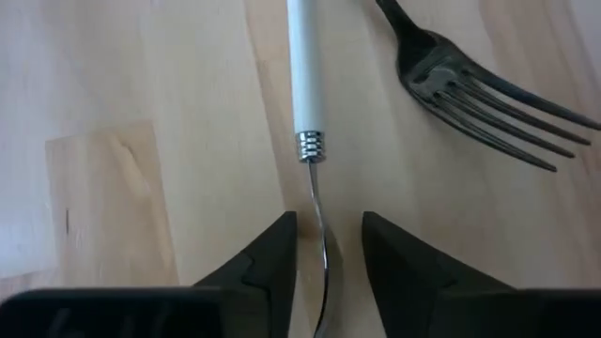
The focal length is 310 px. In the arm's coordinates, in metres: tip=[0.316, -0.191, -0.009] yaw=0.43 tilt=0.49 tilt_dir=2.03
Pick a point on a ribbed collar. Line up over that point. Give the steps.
Ribbed collar: at (311, 146)
Spot straight below the gripper: (331, 224)
Gap right in the image ≈ -0.006 m
Gap up in the image ≈ 0.027 m
Image right, in the arm's axes = (cos(yaw), sin(yaw)) = (cos(0.43), sin(0.43)) = (0.909, 0.417)
Image up, in the arm's axes = (-sin(yaw), cos(yaw)) = (-0.417, 0.909)
Move = gap right × image right + gap up × image up = -0.006 × (0.909, 0.417) + 0.027 × (-0.417, 0.909) = (-0.017, 0.022) m
Target = tip + move = (0.316, -0.191) + (-0.017, 0.022) = (0.299, -0.169) m
Length of the move = √((-0.017)² + 0.022²) = 0.028 m
Already lined up (within 0.02 m)? 0.028 ≥ 0.02, so no
